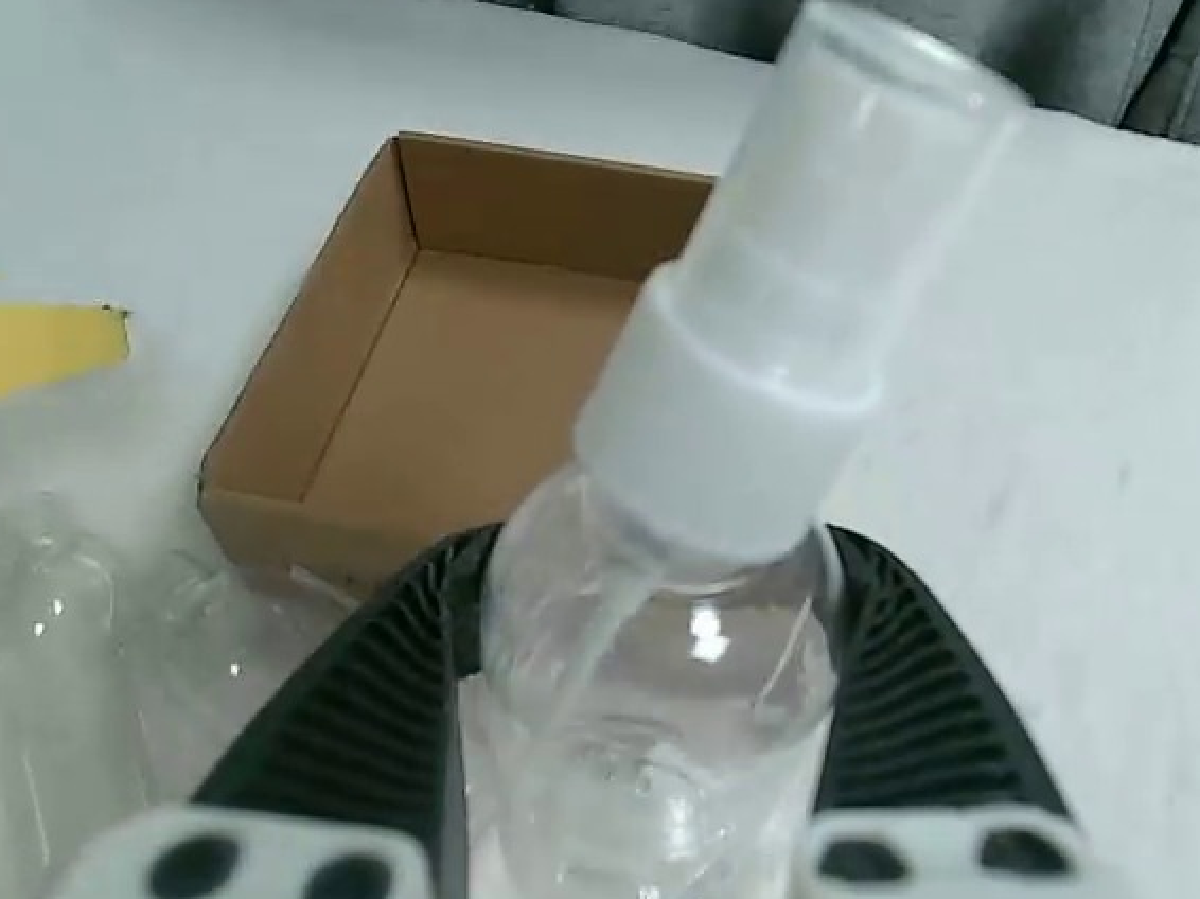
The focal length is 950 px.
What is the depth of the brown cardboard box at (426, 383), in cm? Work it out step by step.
Real span: about 16.0 cm
Opposite edges: (320, 573), (554, 155)
Span in pixels = sqrt((554 - 320)^2 + (573 - 155)^2) = 479 px
Depth = focal length * real span / span in pixels = 950 * 16.0 / 479 = 31.7 cm
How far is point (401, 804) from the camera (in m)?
0.086
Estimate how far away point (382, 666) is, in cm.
10.2
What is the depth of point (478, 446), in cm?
32.4
